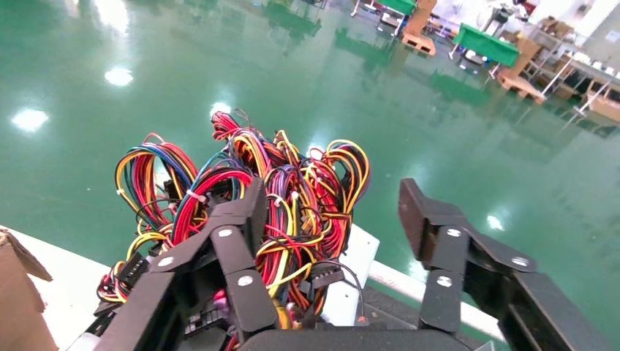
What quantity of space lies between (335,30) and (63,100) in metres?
3.143

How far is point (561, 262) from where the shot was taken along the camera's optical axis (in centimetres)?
206.2

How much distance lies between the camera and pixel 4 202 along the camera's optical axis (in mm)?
1258

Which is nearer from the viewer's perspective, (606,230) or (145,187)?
(145,187)

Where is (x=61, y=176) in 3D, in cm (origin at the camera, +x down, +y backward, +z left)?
(-1.2, -141.0, 111.8)

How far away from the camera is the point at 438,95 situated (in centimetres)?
340.2

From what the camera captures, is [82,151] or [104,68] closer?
[82,151]

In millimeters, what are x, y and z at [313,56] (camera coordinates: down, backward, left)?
(-1225, -3180, -12)

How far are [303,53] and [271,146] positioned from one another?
3099 millimetres

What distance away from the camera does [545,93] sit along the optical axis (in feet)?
15.558

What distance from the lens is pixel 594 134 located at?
4074mm

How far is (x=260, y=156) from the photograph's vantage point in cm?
29.6

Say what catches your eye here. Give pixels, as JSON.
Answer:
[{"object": "wires", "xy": [292, 189]}]

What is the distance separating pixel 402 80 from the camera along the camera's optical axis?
3.418 meters

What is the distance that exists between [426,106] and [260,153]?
315.3cm

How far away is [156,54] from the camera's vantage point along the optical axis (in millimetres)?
2323

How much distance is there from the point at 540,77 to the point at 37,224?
6.084 metres

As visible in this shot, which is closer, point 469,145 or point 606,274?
point 606,274
